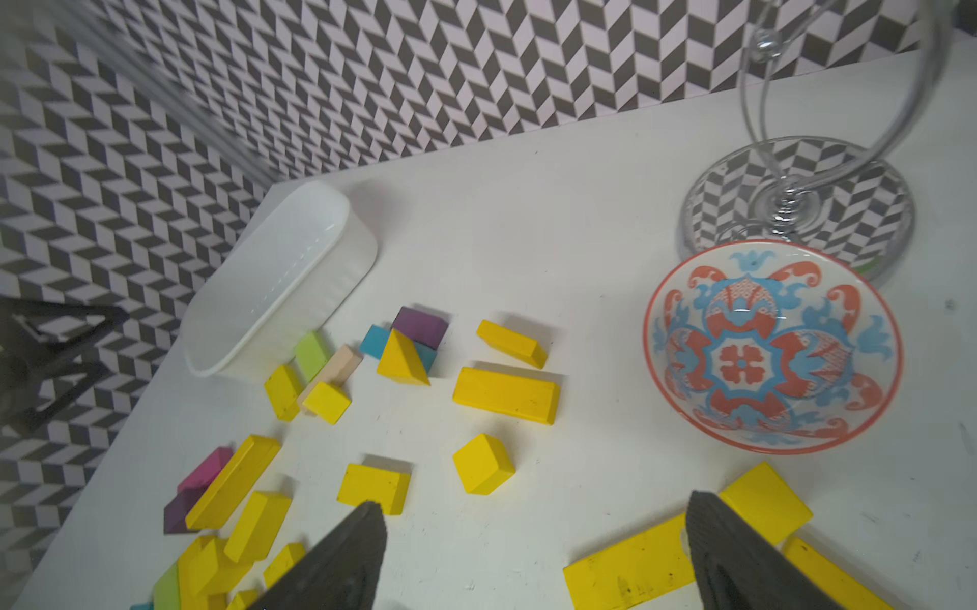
0.053 m of clearance, enough for the yellow cube at x=483, y=464?
Yes
please estimate depth for the patterned bowl at x=772, y=348
Tell me briefly.
It's roughly 0.228 m from the lens.
How far do you reckon the long yellow bar at x=630, y=568 is from the yellow cube at x=483, y=464? Tell me briefly.
Around 0.109 m.
